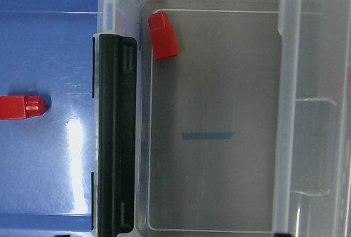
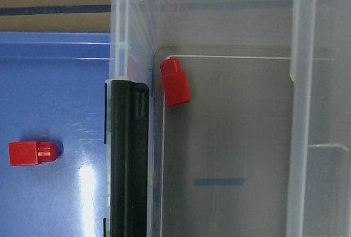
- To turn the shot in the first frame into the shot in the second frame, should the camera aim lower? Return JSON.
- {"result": "no"}
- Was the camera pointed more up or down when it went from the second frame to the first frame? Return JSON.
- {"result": "down"}
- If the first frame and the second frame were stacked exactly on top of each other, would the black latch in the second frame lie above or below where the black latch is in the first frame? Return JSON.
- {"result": "below"}
